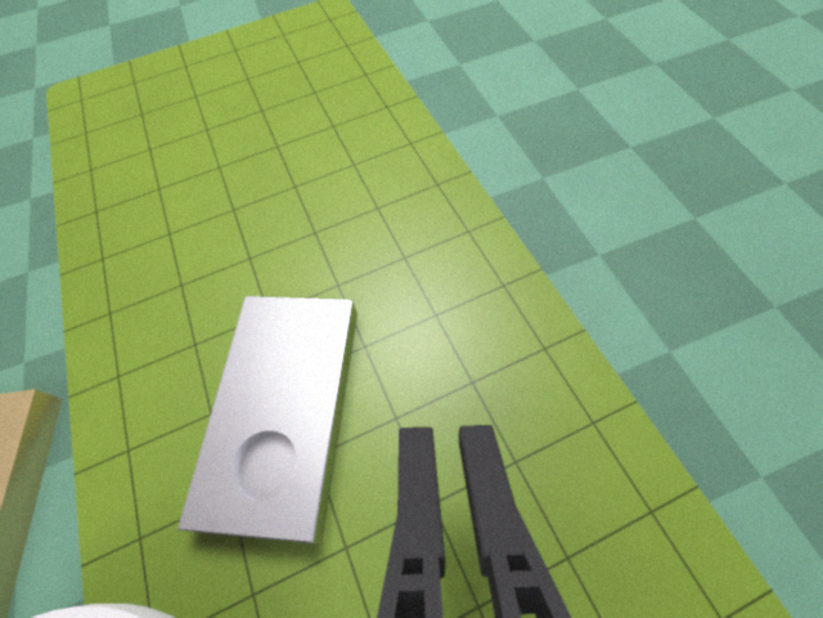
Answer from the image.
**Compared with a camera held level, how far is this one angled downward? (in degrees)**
62

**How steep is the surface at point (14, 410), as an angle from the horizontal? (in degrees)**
0

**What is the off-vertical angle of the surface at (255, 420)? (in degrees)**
90

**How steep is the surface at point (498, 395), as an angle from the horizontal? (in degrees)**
0

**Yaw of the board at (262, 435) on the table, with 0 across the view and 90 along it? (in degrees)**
85

